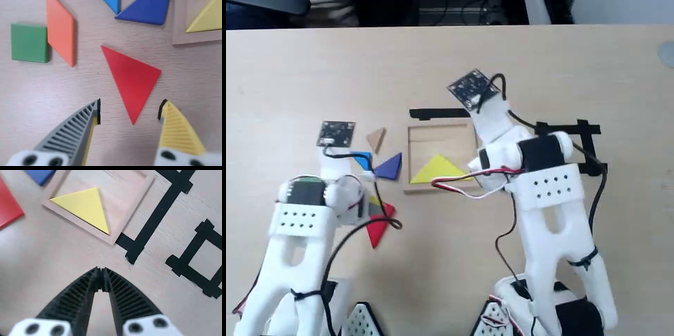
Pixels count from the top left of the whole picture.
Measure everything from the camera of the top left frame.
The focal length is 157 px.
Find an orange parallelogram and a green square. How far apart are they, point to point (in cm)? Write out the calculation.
Orange parallelogram: at (60, 31), depth ≈ 15.6 cm
Green square: at (29, 42), depth ≈ 15.7 cm
Gap across the image ≈ 3.3 cm
Depth gap = 15.7 - 15.6 = 0.1 cm
Total distance = √(gap across the image² + depth gap²) = √(3.3² + 0.1²) = 3.3 cm
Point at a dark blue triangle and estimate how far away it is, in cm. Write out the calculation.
Position in the image: (146, 10)
Opposite edges: (120, 12), (167, 12)
Span in the image = 167 - 120 = 47 px
Actual span ≈ 4.4 cm
Distance from the camera = focal length · actual span / span in the image = 157 · 4.4 / 47 = 14.7 cm
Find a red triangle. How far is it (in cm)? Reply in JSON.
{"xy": [134, 77], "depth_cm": 16.8}
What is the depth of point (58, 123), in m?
0.187
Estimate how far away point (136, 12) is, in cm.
14.8
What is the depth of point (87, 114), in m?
0.110
